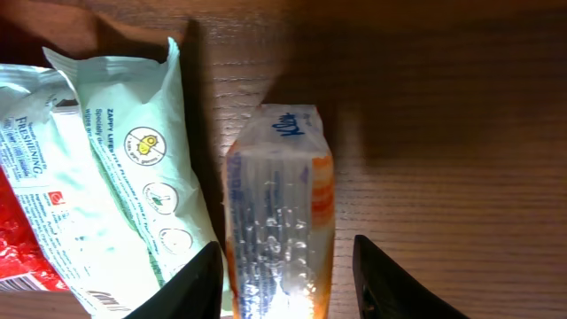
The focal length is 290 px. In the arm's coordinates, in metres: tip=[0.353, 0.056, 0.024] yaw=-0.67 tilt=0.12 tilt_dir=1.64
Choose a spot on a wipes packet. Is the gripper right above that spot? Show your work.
Wipes packet: at (278, 164)
Going straight down, the gripper lands at: (280, 263)
Gap right in the picture: about 0.001 m
Gap up in the picture: about 0.042 m
Picture right, in the arm's axes = (cos(yaw), sin(yaw)) = (cos(-0.67), sin(-0.67)) = (0.784, -0.621)
Picture up, in the arm's axes = (-sin(yaw), cos(yaw)) = (0.621, 0.784)
Move = gap right * picture right + gap up * picture up = 0.001 * (0.784, -0.621) + 0.042 * (0.621, 0.784) = (0.027, 0.032) m
Target = tip + move = (0.353, 0.056) + (0.027, 0.032) = (0.380, 0.088) m
Distance to move = sqrt(0.027^2 + 0.032^2) = 0.042 m
Lined up (within 0.02 m)? 0.042 >= 0.02, so no
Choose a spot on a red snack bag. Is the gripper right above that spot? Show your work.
Red snack bag: at (28, 274)
Going straight down, the gripper lands at: (280, 263)
Gap right in the picture: about -0.112 m
Gap up in the picture: about -0.025 m
Picture right, in the arm's axes = (cos(yaw), sin(yaw)) = (cos(-0.67), sin(-0.67)) = (0.784, -0.621)
Picture up, in the arm's axes = (-sin(yaw), cos(yaw)) = (0.621, 0.784)
Move = gap right * picture right + gap up * picture up = -0.112 * (0.784, -0.621) + (-0.025) * (0.621, 0.784) = (-0.103, 0.050) m
Target = tip + move = (0.353, 0.056) + (-0.103, 0.050) = (0.250, 0.106) m
Distance to move = sqrt((-0.103)^2 + 0.050^2) = 0.114 m
Lined up (within 0.02 m)? 0.114 >= 0.02, so no
